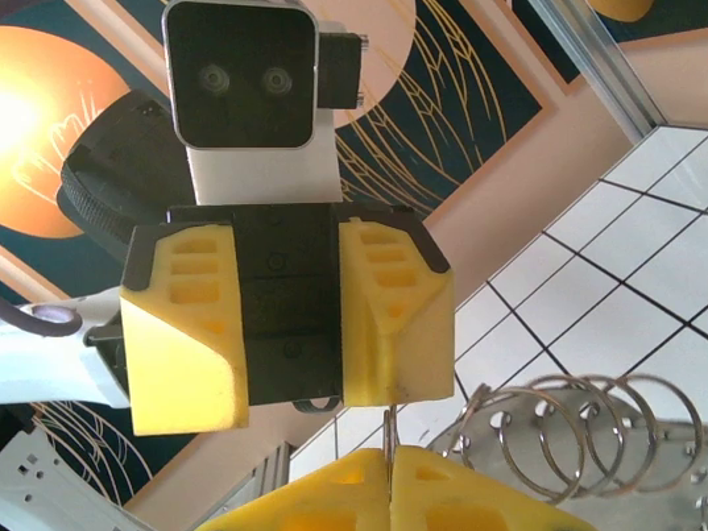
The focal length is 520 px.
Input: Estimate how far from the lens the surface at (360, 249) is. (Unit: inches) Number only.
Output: 5.6
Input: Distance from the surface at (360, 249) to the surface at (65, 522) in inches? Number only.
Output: 18.0
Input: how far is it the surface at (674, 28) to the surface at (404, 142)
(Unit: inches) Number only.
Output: 13.1
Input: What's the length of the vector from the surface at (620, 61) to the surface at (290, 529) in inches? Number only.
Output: 29.8
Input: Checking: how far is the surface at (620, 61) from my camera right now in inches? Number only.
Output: 26.2
